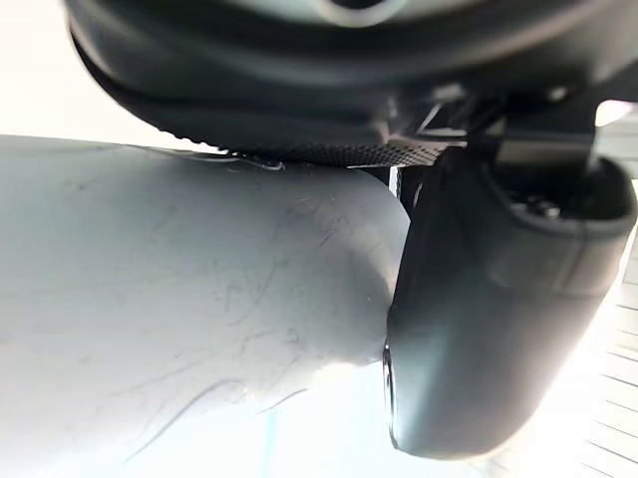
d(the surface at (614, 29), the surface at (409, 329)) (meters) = 0.056
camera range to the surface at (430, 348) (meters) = 0.061
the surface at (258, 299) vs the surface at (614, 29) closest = surface at (614, 29)
